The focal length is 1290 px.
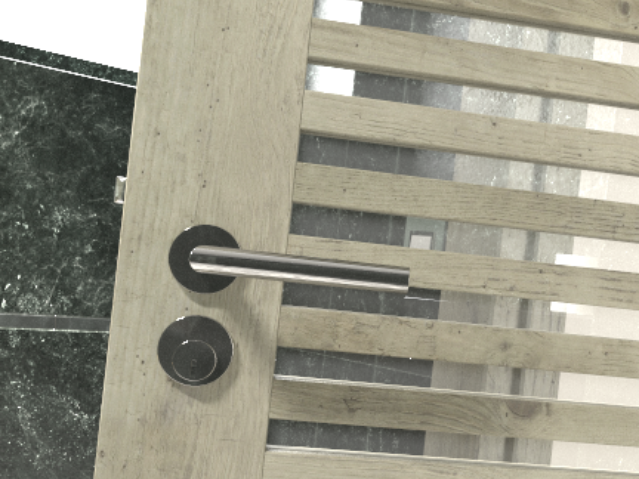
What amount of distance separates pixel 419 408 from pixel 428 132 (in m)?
0.26

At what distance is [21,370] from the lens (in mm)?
2630

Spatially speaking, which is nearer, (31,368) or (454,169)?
(454,169)

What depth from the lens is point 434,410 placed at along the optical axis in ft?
3.95

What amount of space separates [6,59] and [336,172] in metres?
1.50

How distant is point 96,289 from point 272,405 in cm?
157

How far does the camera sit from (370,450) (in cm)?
122

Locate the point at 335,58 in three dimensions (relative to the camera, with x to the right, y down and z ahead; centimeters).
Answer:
(2, -16, 121)

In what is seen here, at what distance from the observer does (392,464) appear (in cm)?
120

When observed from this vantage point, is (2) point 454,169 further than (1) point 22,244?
No

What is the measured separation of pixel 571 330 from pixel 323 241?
249mm

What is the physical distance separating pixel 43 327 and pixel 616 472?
5.37ft

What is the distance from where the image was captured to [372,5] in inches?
48.5

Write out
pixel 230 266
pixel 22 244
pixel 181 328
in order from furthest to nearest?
pixel 22 244 → pixel 181 328 → pixel 230 266

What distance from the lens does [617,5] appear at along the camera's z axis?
3.98ft

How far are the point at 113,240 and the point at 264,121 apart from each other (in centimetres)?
158

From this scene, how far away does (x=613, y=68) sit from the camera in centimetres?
121

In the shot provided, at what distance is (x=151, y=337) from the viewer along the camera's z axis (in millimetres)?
1205

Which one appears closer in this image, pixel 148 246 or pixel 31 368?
pixel 148 246

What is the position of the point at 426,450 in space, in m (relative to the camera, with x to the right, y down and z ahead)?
(0.10, 0.20, 1.22)

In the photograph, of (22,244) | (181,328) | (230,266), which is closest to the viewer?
(230,266)

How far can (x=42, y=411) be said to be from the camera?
105 inches

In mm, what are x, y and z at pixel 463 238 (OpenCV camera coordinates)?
(134, -1, 1228)
